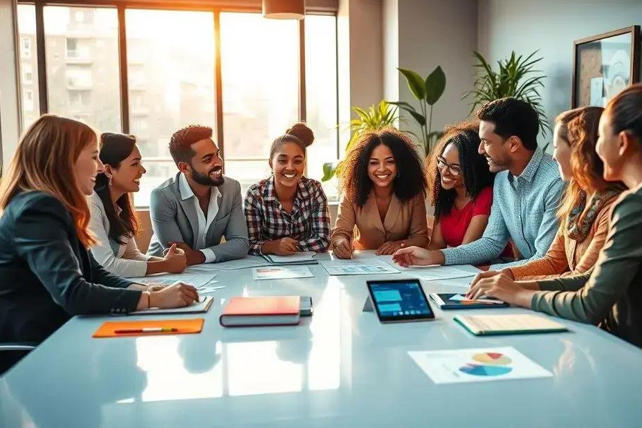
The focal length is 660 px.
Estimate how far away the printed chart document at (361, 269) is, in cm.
268.9
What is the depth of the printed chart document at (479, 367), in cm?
143.6
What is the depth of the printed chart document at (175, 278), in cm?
249.6
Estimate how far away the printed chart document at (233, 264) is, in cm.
282.2
